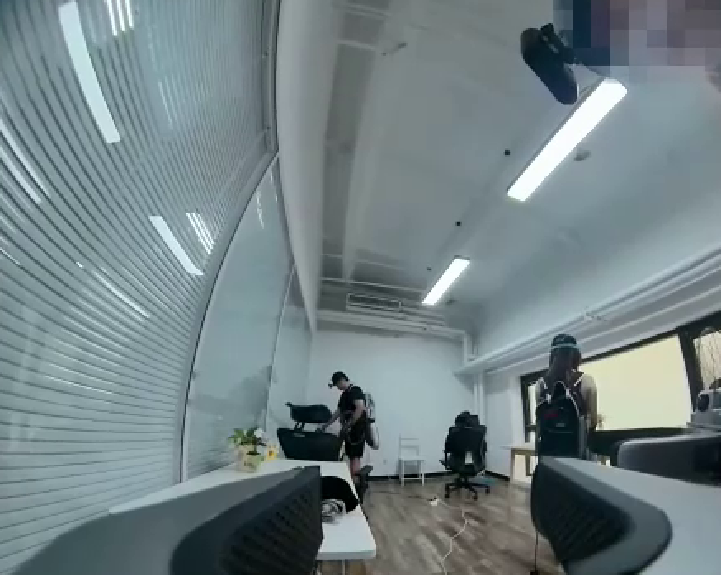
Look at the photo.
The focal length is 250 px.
the bag located at <339, 490> distance from lens:
0.6 m
distance camera to point <588, 299>:
2.0 m
